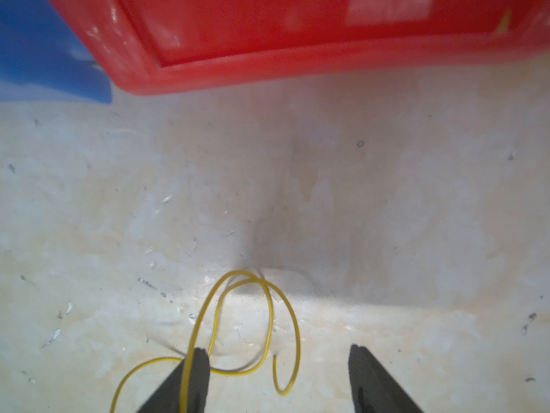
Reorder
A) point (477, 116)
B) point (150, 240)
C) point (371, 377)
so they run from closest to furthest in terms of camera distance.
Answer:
point (371, 377), point (477, 116), point (150, 240)

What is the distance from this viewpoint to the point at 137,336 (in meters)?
0.127

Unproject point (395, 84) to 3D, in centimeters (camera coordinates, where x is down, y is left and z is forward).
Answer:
(-4.3, -4.6, 9.1)

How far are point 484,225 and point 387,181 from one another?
0.047 metres

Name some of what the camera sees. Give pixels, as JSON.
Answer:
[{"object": "yellow cable", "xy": [271, 314]}]

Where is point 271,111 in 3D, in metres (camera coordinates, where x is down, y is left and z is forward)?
(-0.036, 0.001, 0.097)

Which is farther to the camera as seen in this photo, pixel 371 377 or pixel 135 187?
pixel 135 187

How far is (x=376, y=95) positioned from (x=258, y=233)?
0.072m

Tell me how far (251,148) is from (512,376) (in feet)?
0.561

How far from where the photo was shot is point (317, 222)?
0.105 metres

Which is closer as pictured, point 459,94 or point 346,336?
point 459,94

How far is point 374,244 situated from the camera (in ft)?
0.343

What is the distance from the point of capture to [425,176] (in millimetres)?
97

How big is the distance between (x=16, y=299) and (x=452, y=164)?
0.228 meters

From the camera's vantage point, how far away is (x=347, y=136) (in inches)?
3.78

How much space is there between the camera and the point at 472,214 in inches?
3.87

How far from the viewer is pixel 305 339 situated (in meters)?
0.118

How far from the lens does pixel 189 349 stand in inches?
4.53
